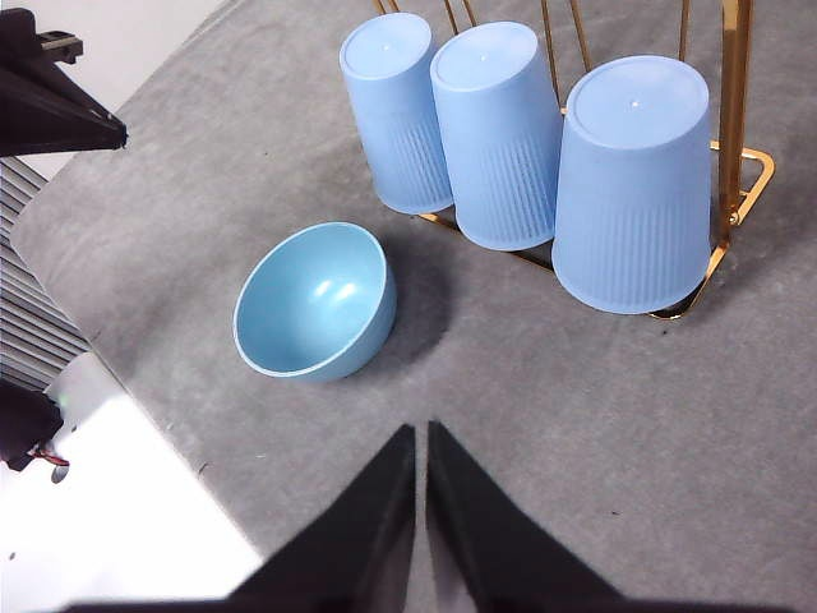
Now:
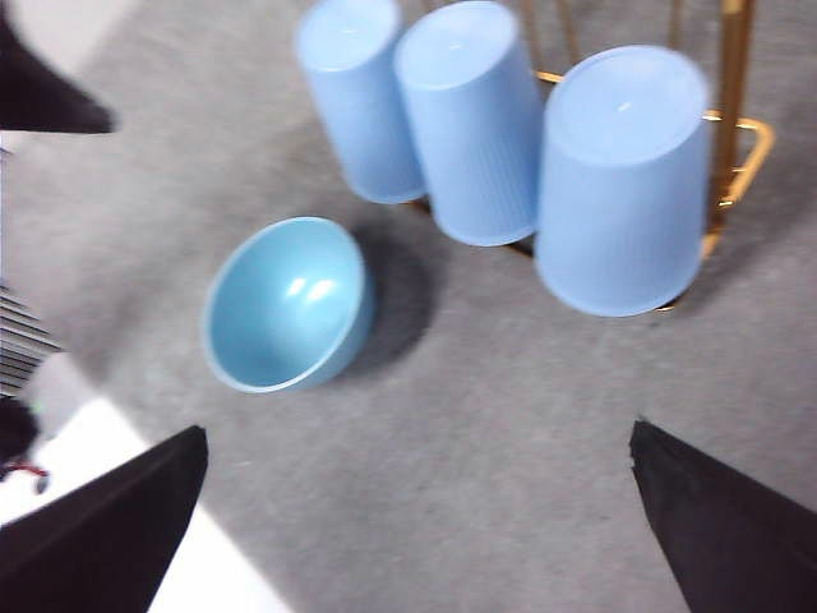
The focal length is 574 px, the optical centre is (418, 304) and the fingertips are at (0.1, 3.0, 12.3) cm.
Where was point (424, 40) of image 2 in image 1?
[455, 51]
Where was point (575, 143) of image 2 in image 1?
[589, 132]
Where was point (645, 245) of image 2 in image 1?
[653, 234]
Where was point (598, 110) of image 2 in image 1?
[611, 106]
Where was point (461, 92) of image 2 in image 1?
[487, 95]
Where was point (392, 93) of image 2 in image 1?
[423, 105]
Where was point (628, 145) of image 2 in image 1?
[638, 133]
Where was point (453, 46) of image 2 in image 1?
[482, 56]
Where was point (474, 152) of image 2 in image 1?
[495, 153]
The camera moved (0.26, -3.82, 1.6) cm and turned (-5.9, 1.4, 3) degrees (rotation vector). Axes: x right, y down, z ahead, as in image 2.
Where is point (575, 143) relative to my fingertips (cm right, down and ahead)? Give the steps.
Same point in image 1: (589, 132)
Lens distortion: small
Corrected for the turn = (589, 132) rotated by (5.9, -1.4, -3) degrees = (569, 58)
Disparity in y = 58 - 143 = -85 px
Pixels from centre = 58 - 304 = -246 px
Depth = (focal length * move down - pixels from centre * move ahead) / disparity = (574 * (-3.82) - (-246) * 1.6) / (-85) = (-2192.68 - (-393.6)) / (-85) = -1799.08 / (-85) = 21.2 cm
Right of the camera = (x - centre x) * depth / focal length = (575 - 418) * 21.2 / 574 = 5.8 cm
Down from the camera = (y - centre y) * depth / focal length = (143 - 304) * 21.2 / 574 = -5.9 cm
From the fingertips = (right, down, depth) - fingertips = (5.8, -5.9, 21.2) - (0.1, 3.0, 12.3) = (5.7, -8.9, 8.9) cm
If I closed now, would that point be between the fingertips? no
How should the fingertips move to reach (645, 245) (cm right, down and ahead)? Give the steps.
Same point in image 1: (653, 234)
Lens distortion: small
Corrected for the turn = (653, 234) rotated by (5.9, -1.4, -3) degrees = (636, 162)
Disparity in y = 162 - 245 = -83 px
Pixels from centre = 162 - 304 = -142 px
Depth = (focal length * move down - pixels from centre * move ahead) / disparity = (574 * (-3.82) - (-142) * 1.6) / (-83) = (-2192.68 - (-227.2)) / (-83) = -1965.48 / (-83) = 23.7 cm
Right of the camera = (x - centre x) * depth / focal length = (645 - 418) * 23.7 / 574 = 9.4 cm
Down from the camera = (y - centre y) * depth / focal length = (245 - 304) * 23.7 / 574 = -2.4 cm
From the fingertips = (right, down, depth) - fingertips = (9.4, -2.4, 23.7) - (0.1, 3.0, 12.3) = (9.3, -5.4, 11.4) cm
If I closed now, would that point be between the fingertips? no
